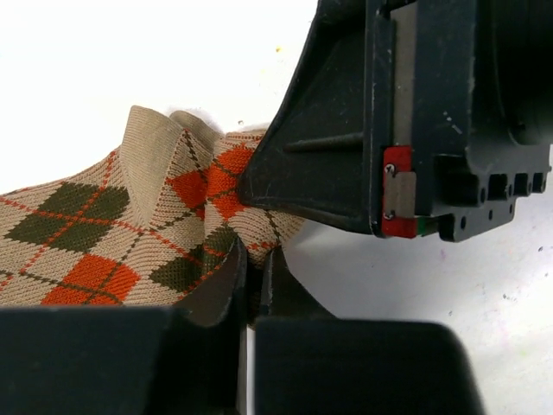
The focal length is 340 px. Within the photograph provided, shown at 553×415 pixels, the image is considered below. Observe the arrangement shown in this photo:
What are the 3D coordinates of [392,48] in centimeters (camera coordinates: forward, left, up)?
(7.0, -2.5, 3.4)

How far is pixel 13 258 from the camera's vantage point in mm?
159

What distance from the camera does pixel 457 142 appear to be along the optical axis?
2.42 inches

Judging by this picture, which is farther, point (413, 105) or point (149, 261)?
point (149, 261)

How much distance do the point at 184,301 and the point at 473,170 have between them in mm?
70

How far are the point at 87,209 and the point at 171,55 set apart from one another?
8.8 centimetres

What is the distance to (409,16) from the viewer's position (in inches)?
2.61

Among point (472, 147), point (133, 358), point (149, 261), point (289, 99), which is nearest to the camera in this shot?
point (133, 358)

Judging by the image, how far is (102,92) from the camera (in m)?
0.171

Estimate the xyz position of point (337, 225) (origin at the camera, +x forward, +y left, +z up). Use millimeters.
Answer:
(100, -18, -5)

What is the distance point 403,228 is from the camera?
75mm

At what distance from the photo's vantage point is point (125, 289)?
15.2 centimetres

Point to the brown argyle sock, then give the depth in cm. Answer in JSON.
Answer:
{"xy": [104, 233], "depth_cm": 16.1}

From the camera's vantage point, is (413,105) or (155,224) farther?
(155,224)

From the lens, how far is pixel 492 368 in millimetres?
168

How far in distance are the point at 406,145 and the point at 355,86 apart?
3.8cm

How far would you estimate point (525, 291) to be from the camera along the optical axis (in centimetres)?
17.0

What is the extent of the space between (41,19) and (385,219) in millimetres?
201
